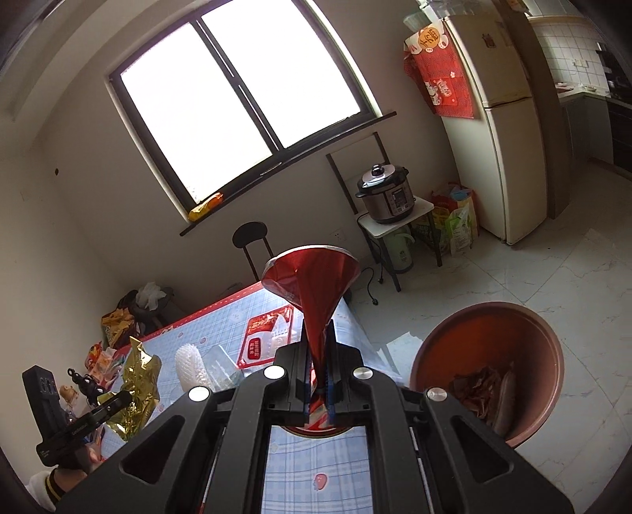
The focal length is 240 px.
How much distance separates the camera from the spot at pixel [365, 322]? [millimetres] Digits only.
1373
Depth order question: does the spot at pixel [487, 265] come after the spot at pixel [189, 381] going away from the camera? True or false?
true
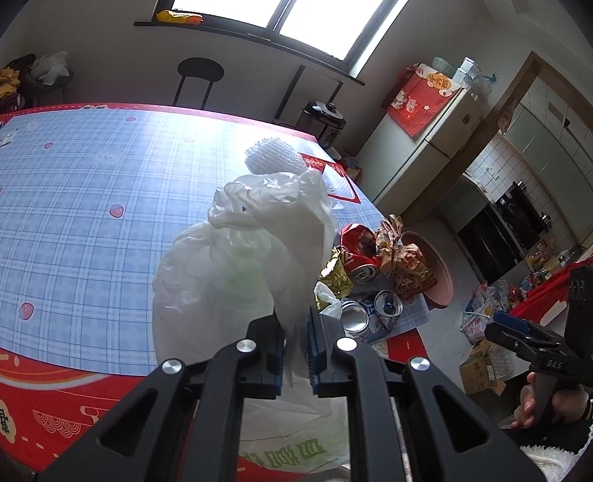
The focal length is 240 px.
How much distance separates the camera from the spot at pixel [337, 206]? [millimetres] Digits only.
519
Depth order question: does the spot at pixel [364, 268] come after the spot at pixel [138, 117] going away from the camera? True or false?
false
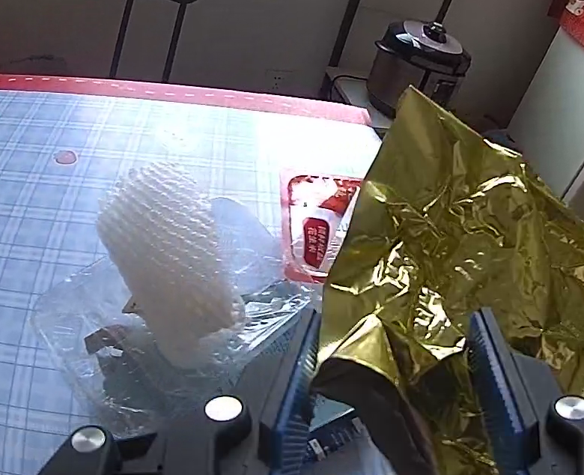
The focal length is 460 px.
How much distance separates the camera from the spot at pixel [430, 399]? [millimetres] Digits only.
106
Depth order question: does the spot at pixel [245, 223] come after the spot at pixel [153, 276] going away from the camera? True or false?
true
